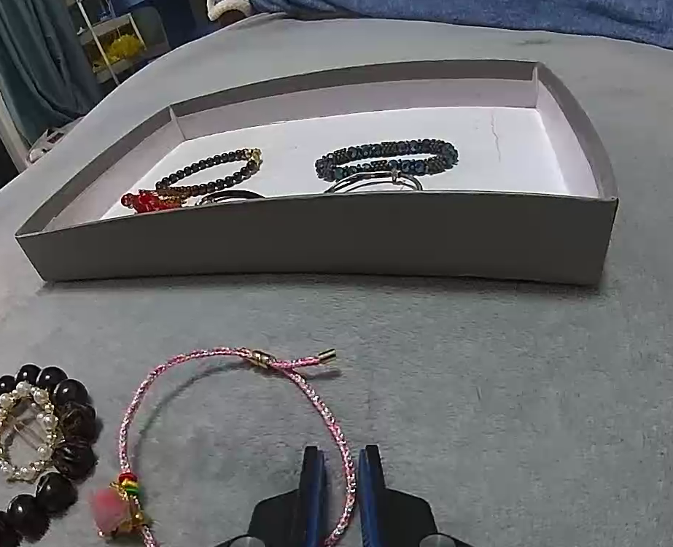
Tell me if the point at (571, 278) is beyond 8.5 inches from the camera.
no

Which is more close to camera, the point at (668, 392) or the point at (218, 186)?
point at (668, 392)

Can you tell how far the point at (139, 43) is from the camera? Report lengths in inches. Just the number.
76.4

